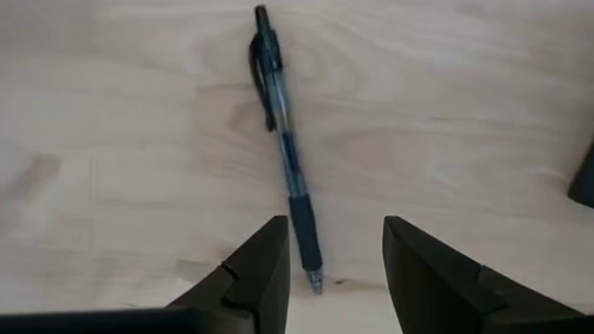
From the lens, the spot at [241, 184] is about 192 millimeters away.
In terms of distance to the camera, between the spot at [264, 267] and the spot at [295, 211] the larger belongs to the spot at [295, 211].
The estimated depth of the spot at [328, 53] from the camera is 178 millimeters.
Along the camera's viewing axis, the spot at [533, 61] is 183 millimeters out.
